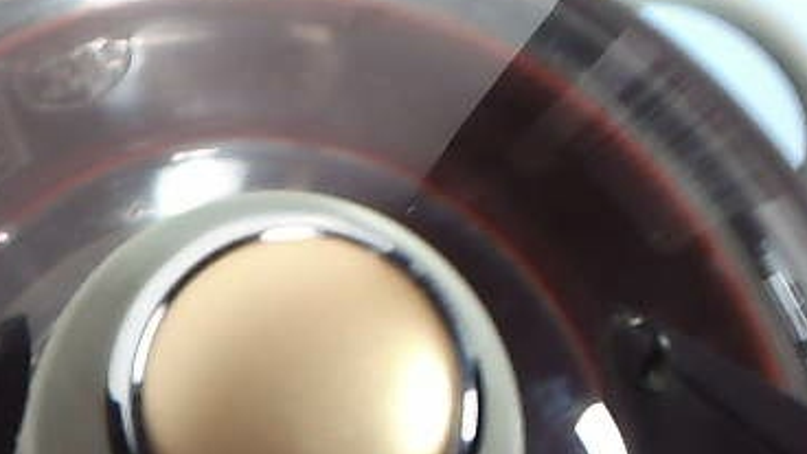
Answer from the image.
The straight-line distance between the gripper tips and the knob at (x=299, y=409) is 1.3 centimetres.
